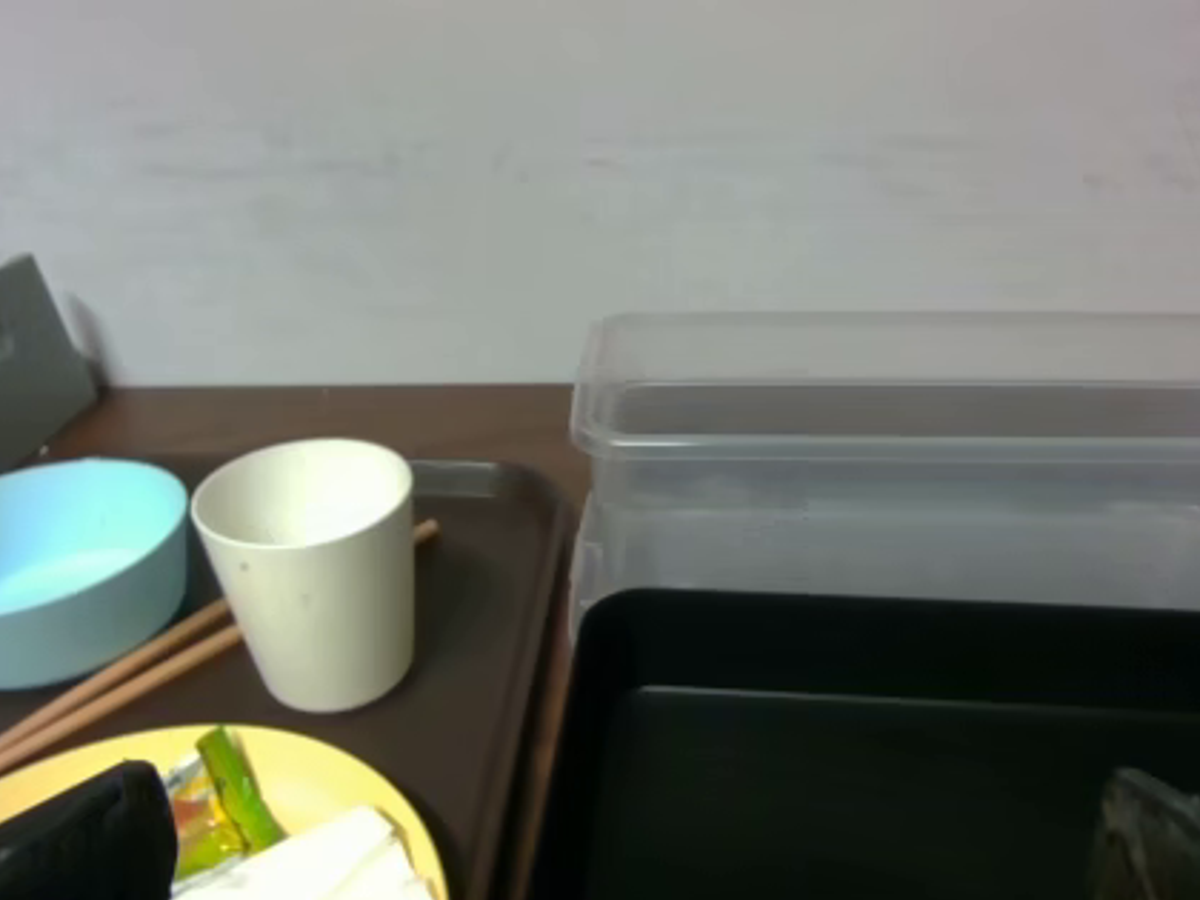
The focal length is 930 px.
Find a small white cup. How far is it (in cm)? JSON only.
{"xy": [304, 504], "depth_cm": 35.6}
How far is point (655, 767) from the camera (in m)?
0.324
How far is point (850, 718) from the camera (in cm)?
34.4
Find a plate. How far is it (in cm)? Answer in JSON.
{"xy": [318, 781], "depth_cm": 30.9}
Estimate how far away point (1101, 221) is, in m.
0.560
